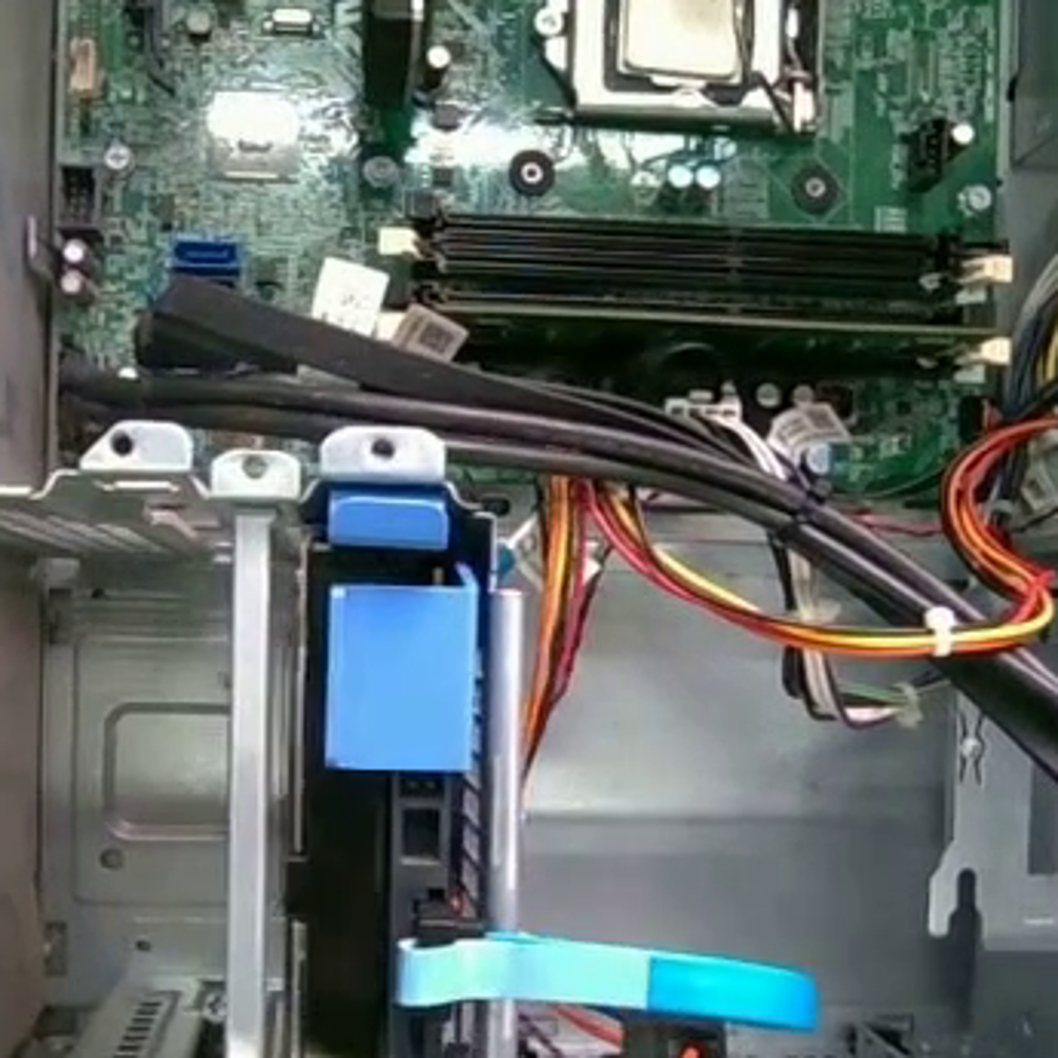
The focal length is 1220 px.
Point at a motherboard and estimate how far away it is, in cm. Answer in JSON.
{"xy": [654, 154], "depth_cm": 31.3}
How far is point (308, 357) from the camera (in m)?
0.242
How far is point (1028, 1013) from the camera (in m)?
0.303
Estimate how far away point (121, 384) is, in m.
0.266
